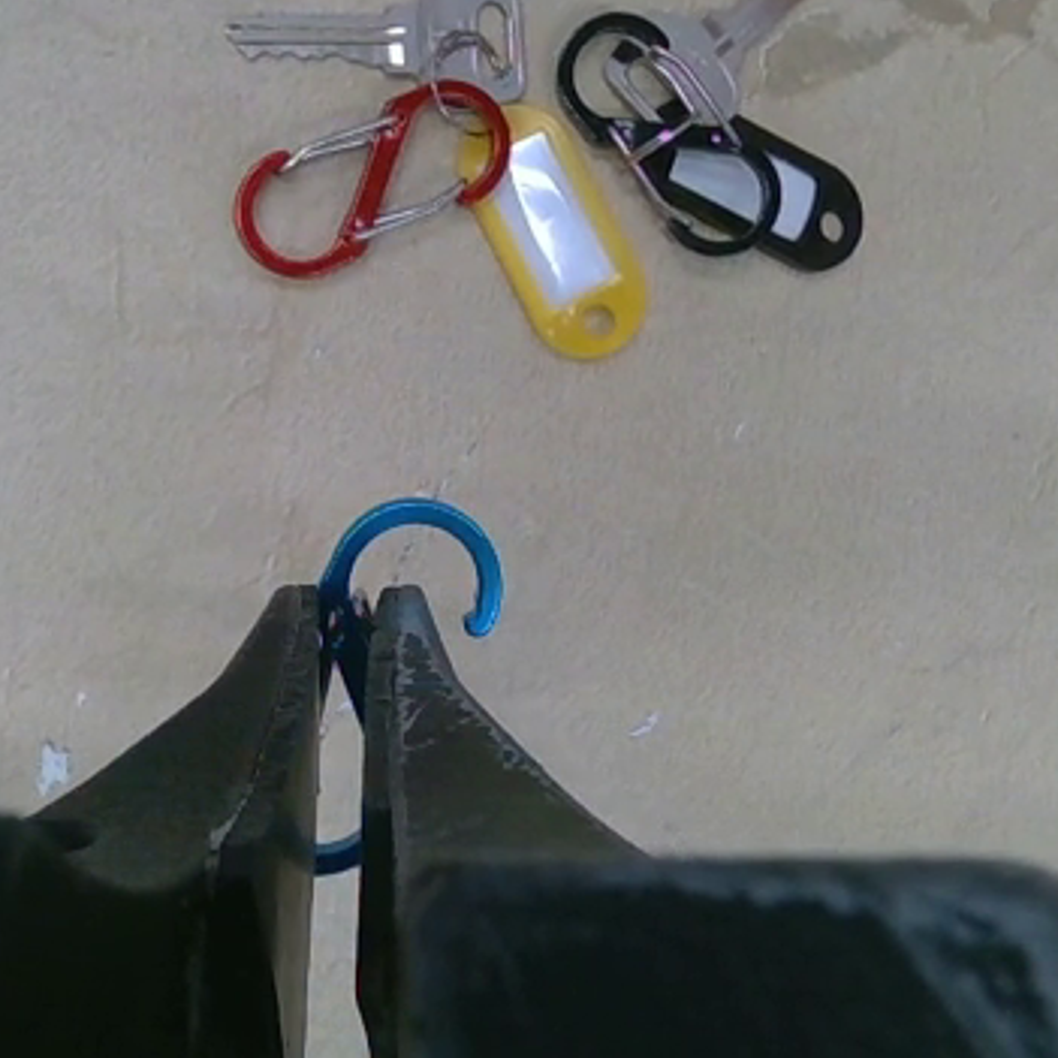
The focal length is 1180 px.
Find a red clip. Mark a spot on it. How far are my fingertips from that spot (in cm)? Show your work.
Where the fingertips would meet: pixel (354, 614), depth ≈ 14.8 cm
Red clip: pixel (381, 137), depth ≈ 20.4 cm
Forward = object depth - fingertip depth = 20.4 - 14.8 = 5.6 cm
Right of the fingertips ≈ 0.2 cm
Down from the fingertips ≈ -7.3 cm
Straight-line distance = sqrt(forward^2 + right^2 + down^2) = sqrt(5.6^2 + 0.2^2 + (-7.3)^2) = 9.2 cm
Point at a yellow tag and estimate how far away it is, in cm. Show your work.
Pixel: (547, 224)
Edges: (512, 152), (614, 350)
Apparent span = sqrt((614 - 512)^2 + (350 - 152)^2) = 223 px
Physical span ≈ 4.1 cm
Distance from the camera = focal length * physical span / apparent span = 1180 * 4.1 / 223 = 21.7 cm
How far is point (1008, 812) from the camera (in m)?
0.242
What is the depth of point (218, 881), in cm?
6.1
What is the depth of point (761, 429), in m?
0.228
